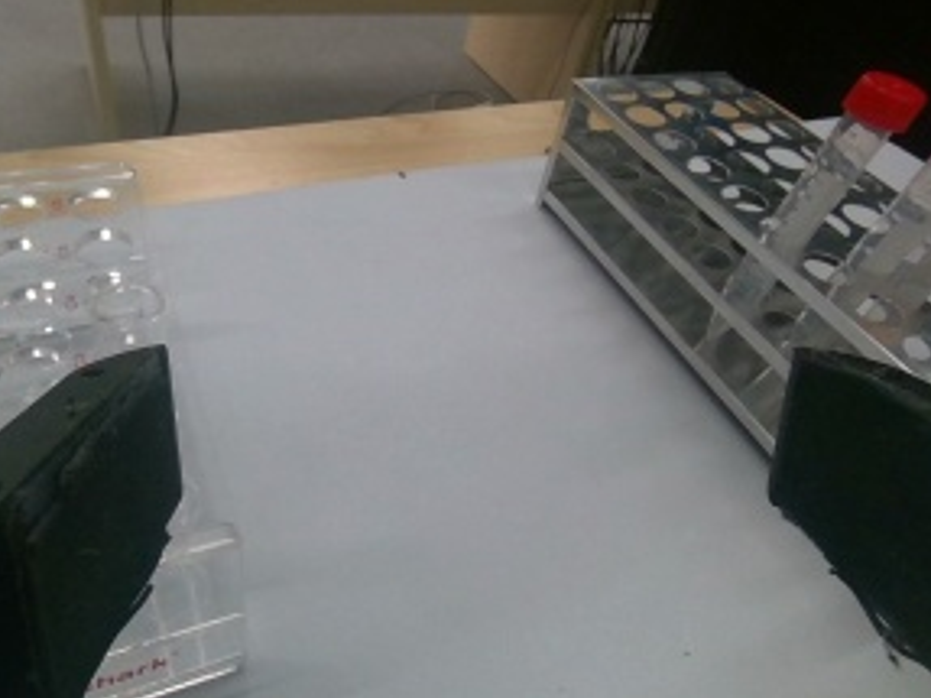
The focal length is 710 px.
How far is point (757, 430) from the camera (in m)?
0.287
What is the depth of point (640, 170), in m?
0.337
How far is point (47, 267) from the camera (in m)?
0.208
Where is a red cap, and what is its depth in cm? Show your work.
Location: (887, 102)
Opposite edges: (855, 86), (916, 116)
Size in pixels = sqrt((916 - 855)^2 + (116 - 86)^2) = 68 px
True size: about 2.1 cm
Distance from the camera = focal length * true size / size in pixels = 710 * 2.1 / 68 = 21.9 cm
